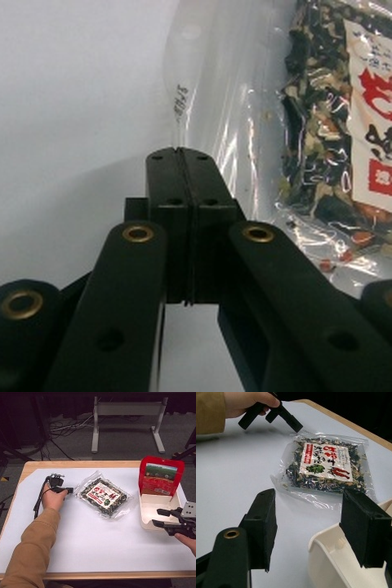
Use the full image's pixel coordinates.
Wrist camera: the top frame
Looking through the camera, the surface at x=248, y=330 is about 66 mm away.
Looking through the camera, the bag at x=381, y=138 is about 148 mm away.
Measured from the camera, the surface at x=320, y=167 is 132 mm away.
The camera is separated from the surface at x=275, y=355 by 55 mm.
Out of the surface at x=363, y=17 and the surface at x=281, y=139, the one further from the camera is the surface at x=363, y=17.
